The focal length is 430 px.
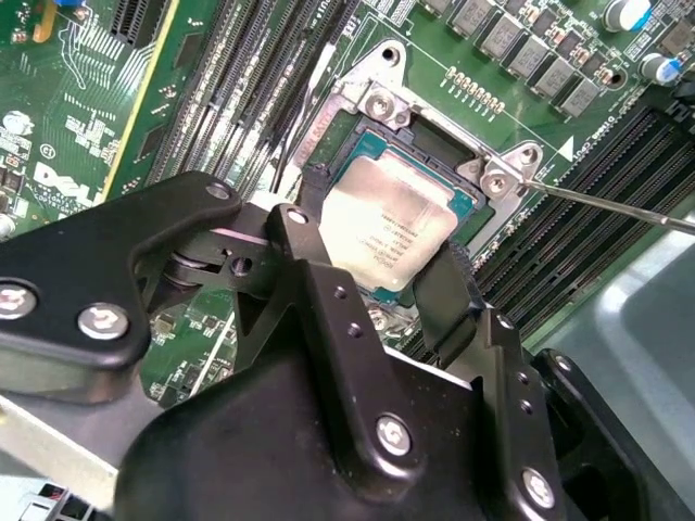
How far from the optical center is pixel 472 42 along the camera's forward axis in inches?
4.92

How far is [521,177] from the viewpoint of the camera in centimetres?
14.1

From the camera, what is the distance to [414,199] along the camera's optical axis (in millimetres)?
144

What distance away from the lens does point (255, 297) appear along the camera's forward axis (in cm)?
11.0

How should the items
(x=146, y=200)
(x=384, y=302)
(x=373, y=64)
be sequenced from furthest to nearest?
1. (x=384, y=302)
2. (x=373, y=64)
3. (x=146, y=200)

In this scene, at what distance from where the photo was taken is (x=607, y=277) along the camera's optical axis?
165 millimetres

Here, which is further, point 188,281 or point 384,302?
point 384,302

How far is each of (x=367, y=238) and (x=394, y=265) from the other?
1.5 centimetres

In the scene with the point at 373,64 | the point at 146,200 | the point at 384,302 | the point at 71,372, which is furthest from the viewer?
the point at 384,302

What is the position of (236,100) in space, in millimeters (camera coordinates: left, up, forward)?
(34, 49, 134)

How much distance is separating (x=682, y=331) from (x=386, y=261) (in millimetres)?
100

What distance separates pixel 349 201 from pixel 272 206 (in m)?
0.033

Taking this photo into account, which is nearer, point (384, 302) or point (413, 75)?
point (413, 75)

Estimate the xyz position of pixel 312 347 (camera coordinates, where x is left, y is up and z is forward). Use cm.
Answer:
(0.6, -1.6, 7.6)

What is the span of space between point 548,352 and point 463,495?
0.208 ft

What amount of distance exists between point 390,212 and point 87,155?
0.106 meters

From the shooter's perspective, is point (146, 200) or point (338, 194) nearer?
point (146, 200)

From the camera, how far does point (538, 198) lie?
151 millimetres

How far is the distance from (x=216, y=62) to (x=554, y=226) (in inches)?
4.99

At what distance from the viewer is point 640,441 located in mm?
132

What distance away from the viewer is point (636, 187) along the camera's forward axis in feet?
0.478

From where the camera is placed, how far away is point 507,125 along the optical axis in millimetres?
138

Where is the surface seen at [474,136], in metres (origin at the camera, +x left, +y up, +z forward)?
(-0.042, 0.040, 0.139)
